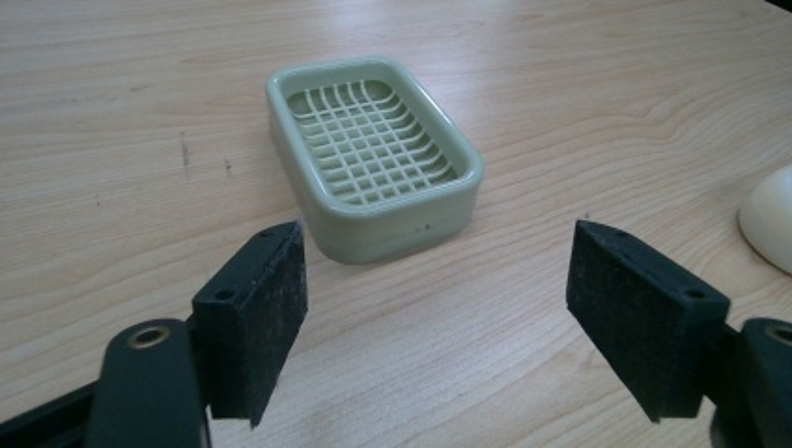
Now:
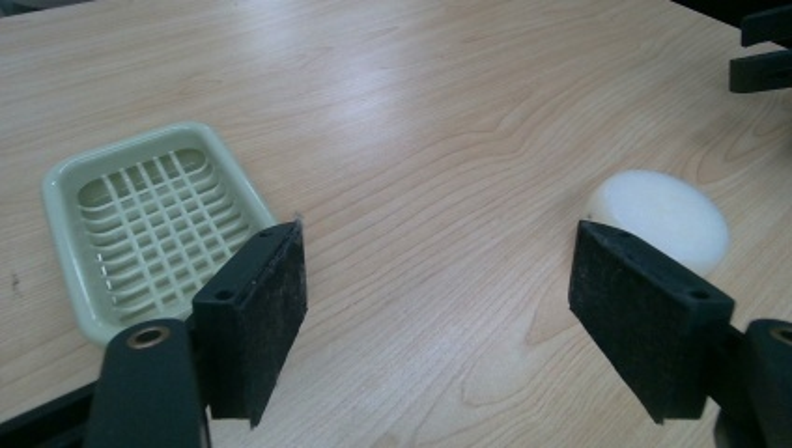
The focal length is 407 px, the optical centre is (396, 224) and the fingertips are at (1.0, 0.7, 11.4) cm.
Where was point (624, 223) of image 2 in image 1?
out of view
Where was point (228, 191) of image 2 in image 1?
[416, 121]
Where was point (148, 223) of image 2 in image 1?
[345, 134]
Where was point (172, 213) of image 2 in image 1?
[366, 131]
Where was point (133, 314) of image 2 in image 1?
[348, 202]
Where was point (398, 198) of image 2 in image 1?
[558, 159]
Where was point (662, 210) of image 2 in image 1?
out of view
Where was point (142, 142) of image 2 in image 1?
[343, 67]
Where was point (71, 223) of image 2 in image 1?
[293, 121]
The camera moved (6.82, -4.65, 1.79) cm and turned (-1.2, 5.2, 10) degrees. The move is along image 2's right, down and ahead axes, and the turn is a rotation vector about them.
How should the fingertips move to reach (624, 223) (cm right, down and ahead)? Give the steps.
Match in image 1: out of view, so can't triangulate
Depth ≈ 19.6 cm
Right of the camera = (x − centre x) × depth / focal length = (624 − 396) × 19.6 / 407 = 11.0 cm
Down from the camera = (y − centre y) × depth / focal length = (223 − 224) × 19.6 / 407 = 0.0 cm
From the fingertips = (right, down, depth) − fingertips = (11.0, 0.0, 19.6) − (1.0, 0.7, 11.4) = (10.0, -0.7, 8.2) cm
Is that point where the fingertips would close? no
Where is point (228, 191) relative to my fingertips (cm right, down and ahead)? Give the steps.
Match in image 1: (416, 121)
Lens distortion: small
Corrected for the turn = (416, 121) rotated by (1.2, -5.2, -10) degrees = (360, 113)
Shift in x = 360 − 228 = 132 px
Pixels from centre = 360 − 396 = -36 px
Depth = (focal length × move right − pixels from centre × move ahead) / shift = (407 × 6.82 − (-36) × 1.79) / 132 = (2775.74 − (-64.44)) / 132 = 2840.18 / 132 = 21.5 cm
Right of the camera = (x − centre x) × depth / focal length = (228 − 396) × 21.5 / 407 = -8.9 cm
Down from the camera = (y − centre y) × depth / focal length = (191 − 224) × 21.5 / 407 = -1.7 cm
From the fingertips = (right, down, depth) − fingertips = (-8.9, -1.7, 21.5) − (1.0, 0.7, 11.4) = (-9.9, -2.4, 10.1) cm
Is that point where the fingertips would close? no
